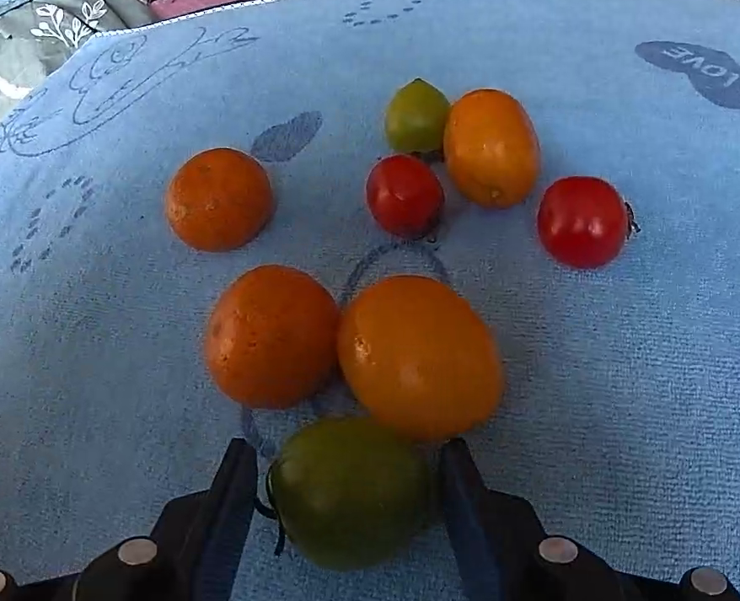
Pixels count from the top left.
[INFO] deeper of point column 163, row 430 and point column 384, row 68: Point column 384, row 68.
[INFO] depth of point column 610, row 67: 22 centimetres.
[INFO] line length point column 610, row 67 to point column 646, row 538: 22 centimetres.
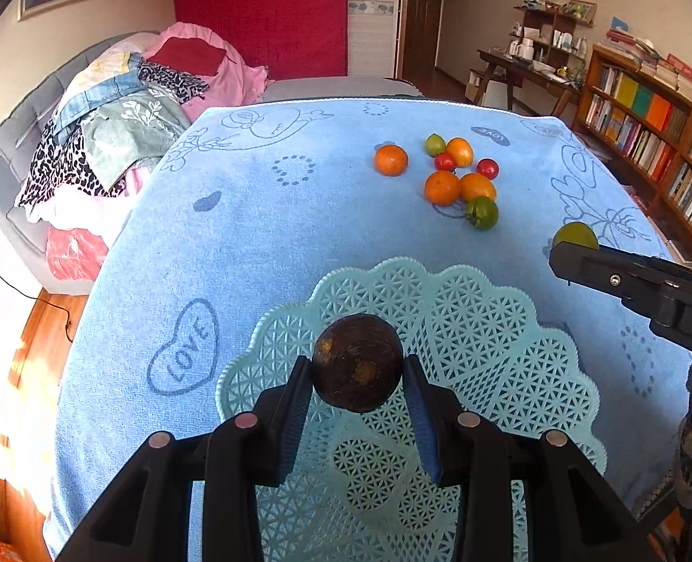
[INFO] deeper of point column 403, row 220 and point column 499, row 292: Point column 403, row 220.
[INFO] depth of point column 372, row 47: 250 centimetres.
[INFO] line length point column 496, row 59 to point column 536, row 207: 242 centimetres.
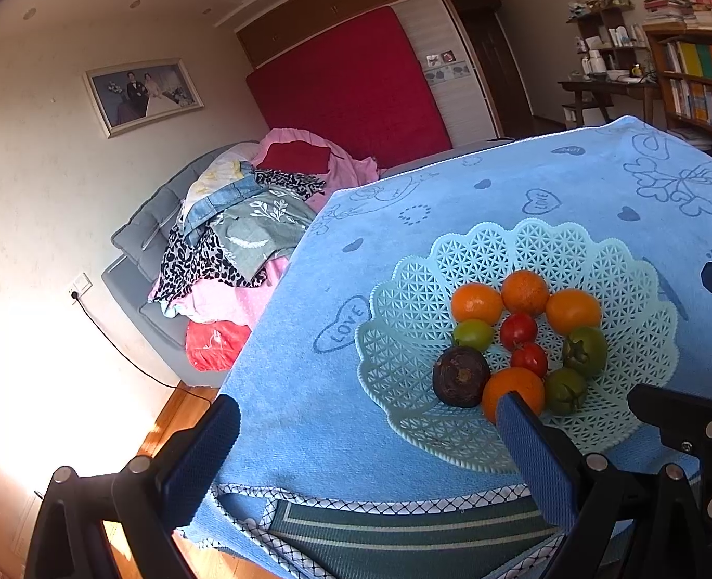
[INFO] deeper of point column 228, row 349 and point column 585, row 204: Point column 228, row 349.
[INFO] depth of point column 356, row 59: 265 centimetres.
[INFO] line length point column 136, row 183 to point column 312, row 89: 215 centimetres.
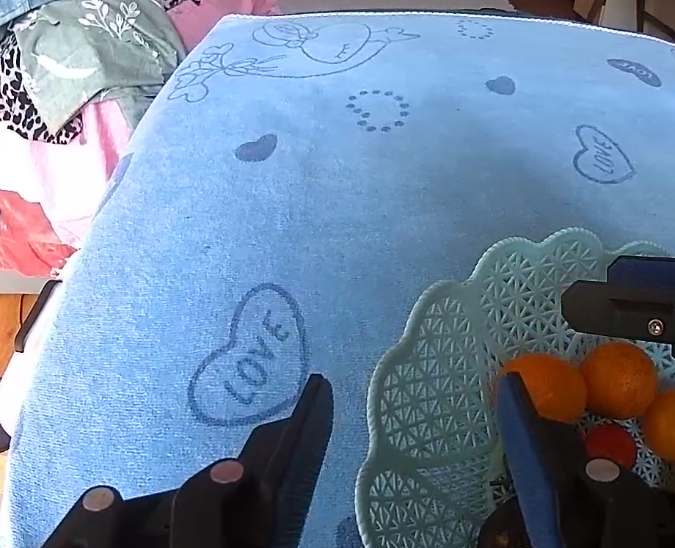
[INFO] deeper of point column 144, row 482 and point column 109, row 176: Point column 109, row 176.
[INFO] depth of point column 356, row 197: 29 centimetres.
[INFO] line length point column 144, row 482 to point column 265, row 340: 9 centimetres.
